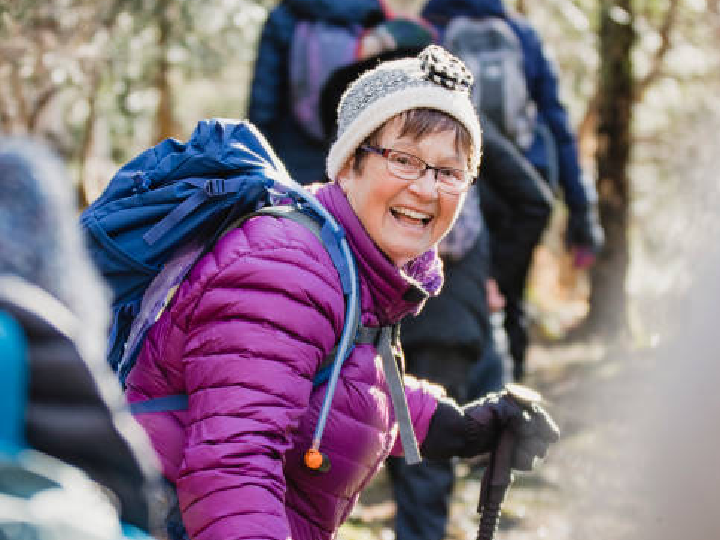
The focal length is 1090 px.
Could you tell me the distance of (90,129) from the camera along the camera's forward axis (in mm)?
10922

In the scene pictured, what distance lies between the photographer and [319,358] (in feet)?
8.69

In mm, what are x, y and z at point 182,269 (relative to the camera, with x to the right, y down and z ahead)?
(-435, -2, 2671)

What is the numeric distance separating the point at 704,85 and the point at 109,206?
17.9 metres

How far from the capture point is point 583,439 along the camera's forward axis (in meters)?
8.11

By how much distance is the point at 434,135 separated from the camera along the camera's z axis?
3085 millimetres

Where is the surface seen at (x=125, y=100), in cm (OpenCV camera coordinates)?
(-239, -173, 1108)

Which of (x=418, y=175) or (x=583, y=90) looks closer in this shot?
(x=418, y=175)

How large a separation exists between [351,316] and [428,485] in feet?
8.28

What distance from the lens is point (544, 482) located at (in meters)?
7.21

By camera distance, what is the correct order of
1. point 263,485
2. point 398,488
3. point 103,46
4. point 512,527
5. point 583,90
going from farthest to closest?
point 583,90
point 103,46
point 512,527
point 398,488
point 263,485

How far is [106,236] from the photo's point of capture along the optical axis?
2707 millimetres

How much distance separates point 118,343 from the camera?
2.88 meters

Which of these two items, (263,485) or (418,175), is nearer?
(263,485)

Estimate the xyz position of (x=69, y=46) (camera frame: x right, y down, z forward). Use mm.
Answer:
(-2358, -1808, 8800)

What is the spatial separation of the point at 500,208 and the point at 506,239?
32 cm

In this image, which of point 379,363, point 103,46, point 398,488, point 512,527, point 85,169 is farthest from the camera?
point 85,169

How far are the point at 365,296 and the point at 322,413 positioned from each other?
39 centimetres

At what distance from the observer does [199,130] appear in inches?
117

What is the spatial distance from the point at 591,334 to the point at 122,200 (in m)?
10.5

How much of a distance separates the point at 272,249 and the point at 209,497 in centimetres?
60

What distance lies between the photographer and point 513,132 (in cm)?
608
